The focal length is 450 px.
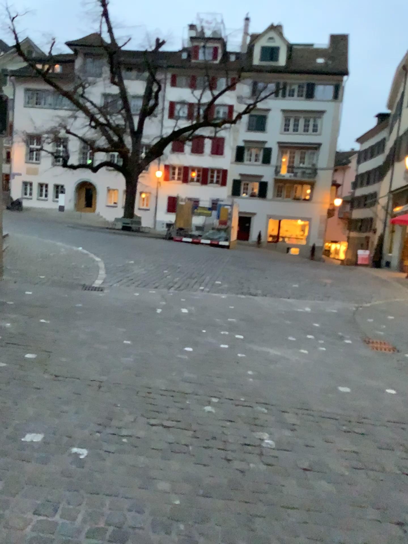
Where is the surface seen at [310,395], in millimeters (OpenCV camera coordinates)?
(927, 1119, 3865)

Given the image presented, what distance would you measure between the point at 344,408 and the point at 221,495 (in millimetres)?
1777

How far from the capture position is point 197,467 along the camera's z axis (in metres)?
2.48

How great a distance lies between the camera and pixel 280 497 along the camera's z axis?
230 centimetres

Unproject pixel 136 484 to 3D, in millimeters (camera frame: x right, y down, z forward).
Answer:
(-339, 1102, 2250)

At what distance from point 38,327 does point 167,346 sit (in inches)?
55.8

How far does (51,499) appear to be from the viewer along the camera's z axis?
2.05 meters

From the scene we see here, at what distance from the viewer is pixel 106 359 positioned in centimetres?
412

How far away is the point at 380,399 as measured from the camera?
3.98m

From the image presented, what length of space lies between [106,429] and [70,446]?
294 millimetres

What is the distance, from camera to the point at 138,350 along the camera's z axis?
450cm

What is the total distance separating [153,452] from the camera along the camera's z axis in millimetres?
2576

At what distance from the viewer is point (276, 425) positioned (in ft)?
10.4

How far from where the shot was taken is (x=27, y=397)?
3.12m

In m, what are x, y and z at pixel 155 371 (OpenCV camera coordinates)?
(-0.43, 0.94, 3.96)

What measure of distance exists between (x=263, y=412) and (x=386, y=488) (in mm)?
1055
